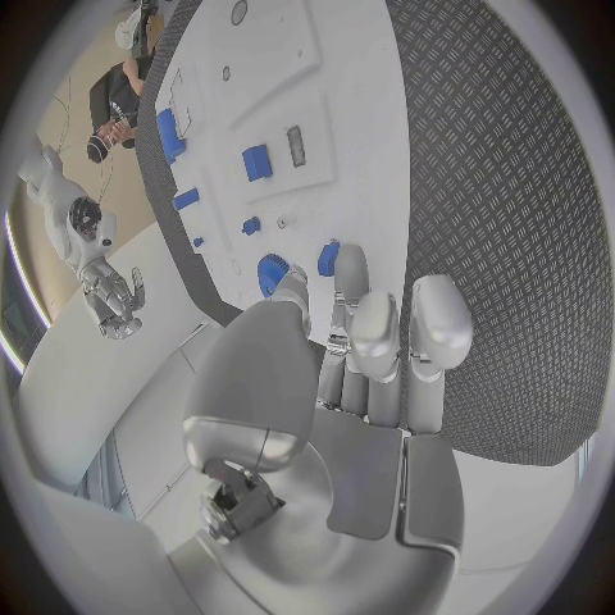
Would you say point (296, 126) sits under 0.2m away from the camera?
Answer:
Yes.
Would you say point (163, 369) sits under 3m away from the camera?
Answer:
Yes.
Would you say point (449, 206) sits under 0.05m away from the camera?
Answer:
No.
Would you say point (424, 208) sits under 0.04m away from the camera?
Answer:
No.
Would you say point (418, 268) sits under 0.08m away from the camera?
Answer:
No.
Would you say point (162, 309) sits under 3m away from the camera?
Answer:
Yes.
